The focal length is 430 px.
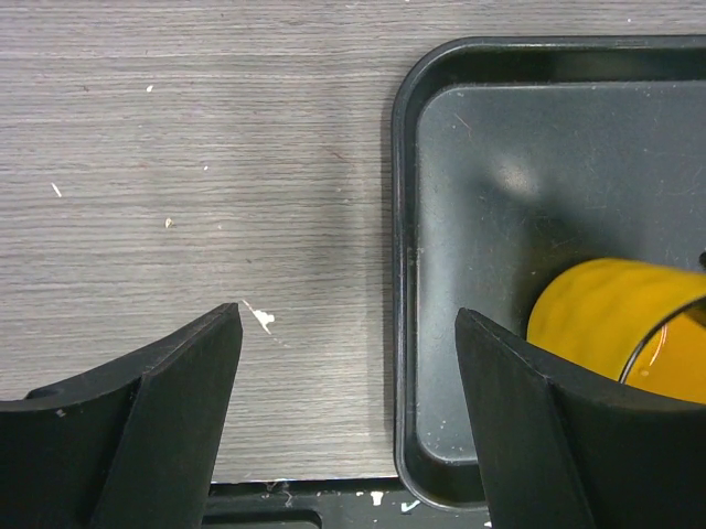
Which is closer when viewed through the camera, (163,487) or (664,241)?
(163,487)

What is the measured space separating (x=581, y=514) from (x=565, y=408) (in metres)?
0.018

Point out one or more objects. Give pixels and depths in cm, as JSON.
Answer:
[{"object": "yellow cup", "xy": [618, 320], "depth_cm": 16.9}]

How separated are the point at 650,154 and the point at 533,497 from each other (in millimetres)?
213

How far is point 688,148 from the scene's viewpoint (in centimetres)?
22.7

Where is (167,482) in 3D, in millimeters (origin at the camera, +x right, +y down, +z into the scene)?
(-39, 46, 90)

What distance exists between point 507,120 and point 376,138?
6.8 centimetres

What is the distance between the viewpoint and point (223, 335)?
0.423ft

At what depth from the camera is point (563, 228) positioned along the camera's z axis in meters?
0.231

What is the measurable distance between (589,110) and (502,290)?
0.103 metres

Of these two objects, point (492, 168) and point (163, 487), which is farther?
point (492, 168)

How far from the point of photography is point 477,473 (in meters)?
0.247

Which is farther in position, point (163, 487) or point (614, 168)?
point (614, 168)

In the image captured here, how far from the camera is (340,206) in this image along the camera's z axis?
0.223 meters

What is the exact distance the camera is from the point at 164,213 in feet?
0.718

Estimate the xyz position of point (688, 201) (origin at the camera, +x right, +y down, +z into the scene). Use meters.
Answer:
(0.182, -0.035, 0.232)

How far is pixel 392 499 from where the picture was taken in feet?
0.835

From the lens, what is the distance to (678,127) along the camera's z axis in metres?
0.224
